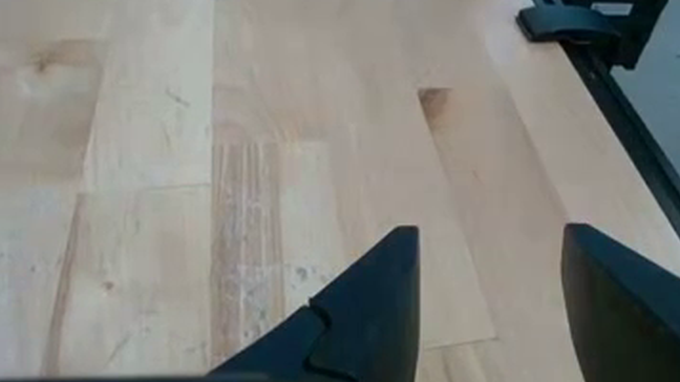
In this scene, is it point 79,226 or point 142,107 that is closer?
point 79,226

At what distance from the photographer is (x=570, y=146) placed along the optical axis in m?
0.275

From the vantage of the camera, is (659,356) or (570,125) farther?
(570,125)

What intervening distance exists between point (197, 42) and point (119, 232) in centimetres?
11.5

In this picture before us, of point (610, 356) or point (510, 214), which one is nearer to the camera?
point (610, 356)

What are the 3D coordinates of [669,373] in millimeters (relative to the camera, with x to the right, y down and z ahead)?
(36, 20, 66)

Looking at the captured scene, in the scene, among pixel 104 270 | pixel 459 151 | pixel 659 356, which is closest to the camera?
pixel 659 356

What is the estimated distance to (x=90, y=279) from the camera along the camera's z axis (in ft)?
0.722

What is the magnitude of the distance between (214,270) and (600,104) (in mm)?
202

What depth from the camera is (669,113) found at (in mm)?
1593

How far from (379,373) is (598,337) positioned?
36 millimetres

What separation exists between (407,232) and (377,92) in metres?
0.196

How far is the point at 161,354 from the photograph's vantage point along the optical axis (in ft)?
0.668

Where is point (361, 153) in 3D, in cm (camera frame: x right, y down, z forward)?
(1.0, -1.6, 26.4)

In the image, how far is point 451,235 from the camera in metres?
0.238

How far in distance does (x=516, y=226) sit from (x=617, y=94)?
11.5 cm

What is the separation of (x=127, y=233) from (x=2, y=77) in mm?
108

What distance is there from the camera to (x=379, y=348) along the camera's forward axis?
0.069 metres

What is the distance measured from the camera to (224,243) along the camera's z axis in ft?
0.761

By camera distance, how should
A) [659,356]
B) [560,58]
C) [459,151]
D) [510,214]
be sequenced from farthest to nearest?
1. [560,58]
2. [459,151]
3. [510,214]
4. [659,356]

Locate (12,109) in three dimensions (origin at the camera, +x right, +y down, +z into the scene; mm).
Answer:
(-133, -34, 271)

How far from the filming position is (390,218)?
0.242 m

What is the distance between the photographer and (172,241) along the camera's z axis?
232 millimetres
